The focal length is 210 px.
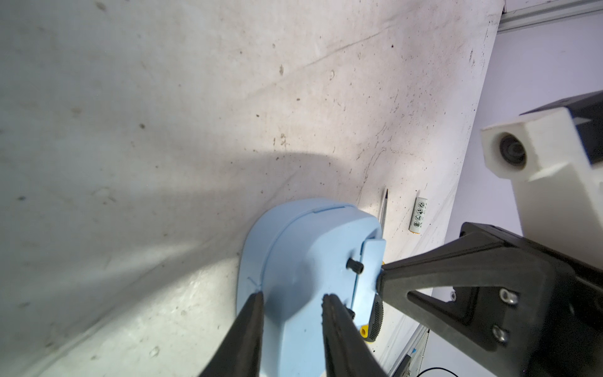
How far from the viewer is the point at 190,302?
0.10 m

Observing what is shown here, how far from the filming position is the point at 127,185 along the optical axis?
0.243 ft

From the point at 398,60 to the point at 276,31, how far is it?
0.14 m

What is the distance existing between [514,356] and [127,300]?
0.626ft

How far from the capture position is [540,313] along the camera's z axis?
0.11m

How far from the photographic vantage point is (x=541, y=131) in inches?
4.15

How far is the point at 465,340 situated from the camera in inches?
4.84

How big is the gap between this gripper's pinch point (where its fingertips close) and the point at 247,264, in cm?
3.2

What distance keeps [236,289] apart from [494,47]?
74.6 cm

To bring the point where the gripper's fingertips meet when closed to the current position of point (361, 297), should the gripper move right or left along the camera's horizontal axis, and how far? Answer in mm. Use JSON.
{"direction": "right", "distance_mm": 41}

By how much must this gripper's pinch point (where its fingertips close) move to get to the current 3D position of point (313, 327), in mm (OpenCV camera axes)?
(9, 15, 9)

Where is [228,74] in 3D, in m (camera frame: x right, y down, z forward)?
(-0.029, -0.044, 0.089)

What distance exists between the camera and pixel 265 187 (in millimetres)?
116

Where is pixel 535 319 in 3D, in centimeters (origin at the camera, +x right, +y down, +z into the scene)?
(12.2, 6.4, 10.8)

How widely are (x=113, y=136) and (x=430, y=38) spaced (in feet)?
0.95

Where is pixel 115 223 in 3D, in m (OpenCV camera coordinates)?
(-0.063, 0.012, 0.074)

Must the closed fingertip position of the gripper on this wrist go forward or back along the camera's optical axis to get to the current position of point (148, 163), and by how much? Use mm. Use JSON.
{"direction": "back", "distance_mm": 18}

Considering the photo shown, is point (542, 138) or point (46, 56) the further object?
point (542, 138)

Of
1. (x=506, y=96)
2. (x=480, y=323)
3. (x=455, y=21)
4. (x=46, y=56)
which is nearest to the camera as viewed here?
(x=46, y=56)

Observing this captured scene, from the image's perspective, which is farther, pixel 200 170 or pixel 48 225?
pixel 200 170

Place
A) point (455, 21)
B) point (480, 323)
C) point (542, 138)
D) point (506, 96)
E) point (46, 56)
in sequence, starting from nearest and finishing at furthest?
point (46, 56), point (542, 138), point (480, 323), point (455, 21), point (506, 96)

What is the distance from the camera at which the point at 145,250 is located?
8.3cm

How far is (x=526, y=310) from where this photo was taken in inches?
4.33

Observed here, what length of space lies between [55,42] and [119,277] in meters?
0.07

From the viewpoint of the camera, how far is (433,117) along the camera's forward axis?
0.29 m

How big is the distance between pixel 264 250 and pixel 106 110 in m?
0.08

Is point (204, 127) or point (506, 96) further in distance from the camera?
point (506, 96)
